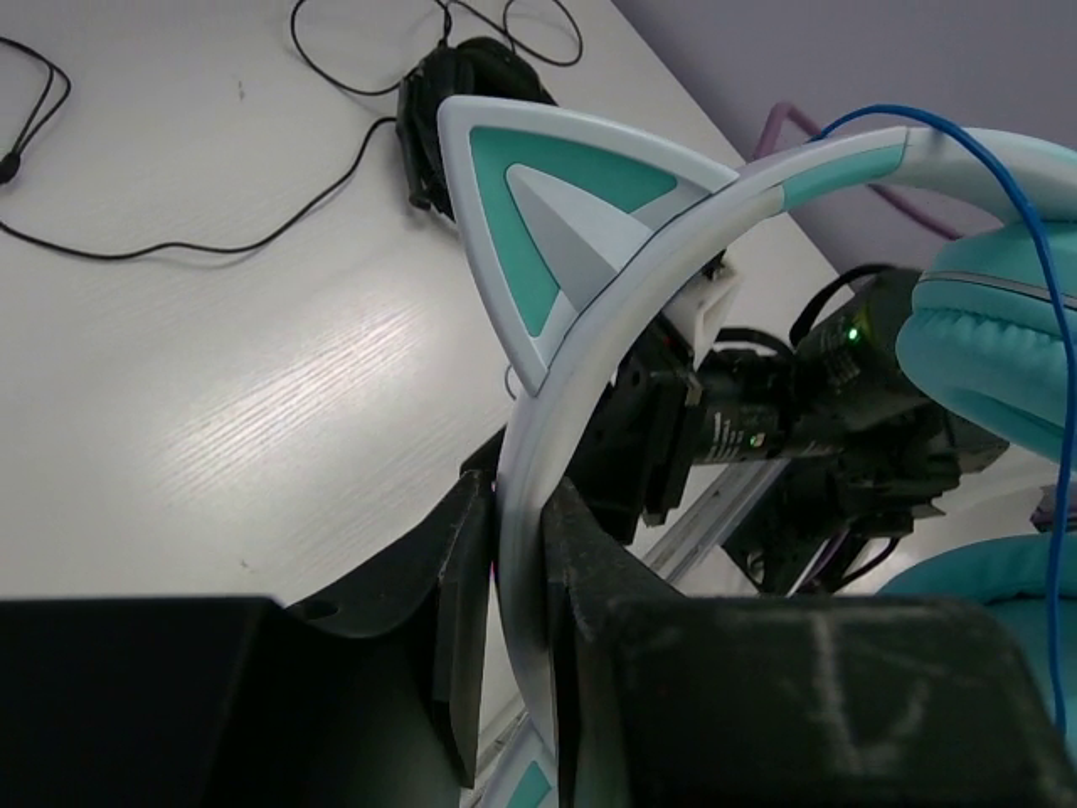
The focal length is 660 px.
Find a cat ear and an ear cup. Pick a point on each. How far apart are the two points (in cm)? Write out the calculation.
Cat ear: pixel (559, 192), depth ≈ 11.2 cm
Ear cup: pixel (981, 349), depth ≈ 13.0 cm
Gap across the image ≈ 8.8 cm
Depth gap = 13.0 - 11.2 = 1.8 cm
Total distance = √(gap across the image² + depth gap²) = √(8.8² + 1.8²) = 9.0 cm
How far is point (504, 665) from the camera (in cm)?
47.0
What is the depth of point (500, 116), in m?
0.109
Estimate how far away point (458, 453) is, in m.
0.508
